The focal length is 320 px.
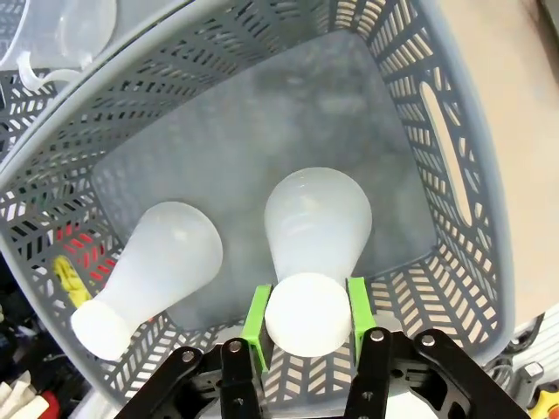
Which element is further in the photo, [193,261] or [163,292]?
[193,261]

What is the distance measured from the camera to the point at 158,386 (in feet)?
0.286

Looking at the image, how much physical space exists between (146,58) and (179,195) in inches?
6.19

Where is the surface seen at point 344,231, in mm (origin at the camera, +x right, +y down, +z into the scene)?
(36, 10, 177)

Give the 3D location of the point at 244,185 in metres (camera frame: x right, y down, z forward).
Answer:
(-0.030, -0.024, 0.260)

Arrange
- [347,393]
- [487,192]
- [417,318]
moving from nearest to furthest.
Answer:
[487,192] < [347,393] < [417,318]

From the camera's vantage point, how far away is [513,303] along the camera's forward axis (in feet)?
0.425

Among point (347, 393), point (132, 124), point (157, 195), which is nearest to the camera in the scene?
point (347, 393)

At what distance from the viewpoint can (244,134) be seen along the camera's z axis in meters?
0.247

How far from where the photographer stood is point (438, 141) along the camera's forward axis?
0.162 metres

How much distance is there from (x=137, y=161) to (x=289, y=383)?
226mm

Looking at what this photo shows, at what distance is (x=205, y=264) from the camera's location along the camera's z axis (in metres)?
0.258

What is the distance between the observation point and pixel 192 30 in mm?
124

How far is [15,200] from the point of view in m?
0.182

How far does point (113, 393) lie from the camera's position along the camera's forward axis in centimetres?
21.2

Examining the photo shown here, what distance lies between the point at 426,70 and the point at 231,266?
0.746 ft

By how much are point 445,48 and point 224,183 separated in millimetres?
200

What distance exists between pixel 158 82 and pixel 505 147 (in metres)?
0.270

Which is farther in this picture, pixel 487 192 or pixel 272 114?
pixel 272 114

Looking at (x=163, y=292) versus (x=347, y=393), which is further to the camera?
(x=163, y=292)

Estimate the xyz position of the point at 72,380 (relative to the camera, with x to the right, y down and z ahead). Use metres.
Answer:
(-1.037, 0.822, 1.178)

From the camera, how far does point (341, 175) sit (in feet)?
0.772

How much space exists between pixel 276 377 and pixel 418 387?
13.7 centimetres
